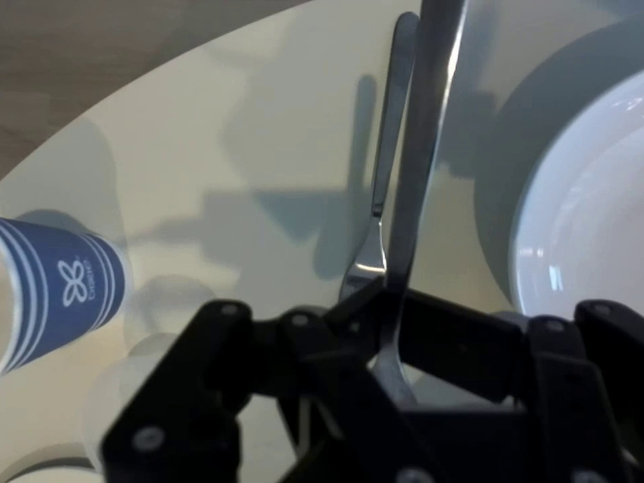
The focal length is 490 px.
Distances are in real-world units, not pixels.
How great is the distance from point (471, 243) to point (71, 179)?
10.14 inches

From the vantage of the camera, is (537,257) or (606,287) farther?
(606,287)

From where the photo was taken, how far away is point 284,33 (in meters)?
0.297

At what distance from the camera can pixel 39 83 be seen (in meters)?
1.207

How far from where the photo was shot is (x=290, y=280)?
296mm

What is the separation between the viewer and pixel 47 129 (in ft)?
3.948

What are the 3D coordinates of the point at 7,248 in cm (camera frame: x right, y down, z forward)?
(-13.2, 0.3, 19.9)

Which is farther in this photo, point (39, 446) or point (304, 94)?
point (39, 446)

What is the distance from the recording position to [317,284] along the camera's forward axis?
0.293 metres

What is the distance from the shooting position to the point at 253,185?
0.300m

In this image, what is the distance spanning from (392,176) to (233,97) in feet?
0.359

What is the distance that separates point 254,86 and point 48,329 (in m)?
0.179

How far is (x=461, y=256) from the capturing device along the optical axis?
280 millimetres

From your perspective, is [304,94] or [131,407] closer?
[131,407]

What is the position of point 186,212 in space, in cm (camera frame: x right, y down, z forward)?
(-8.6, -1.8, 30.7)

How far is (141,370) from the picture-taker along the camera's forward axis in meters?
0.312

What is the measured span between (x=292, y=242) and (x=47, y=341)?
0.461 feet

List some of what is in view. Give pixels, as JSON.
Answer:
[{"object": "spoon", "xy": [425, 135]}]
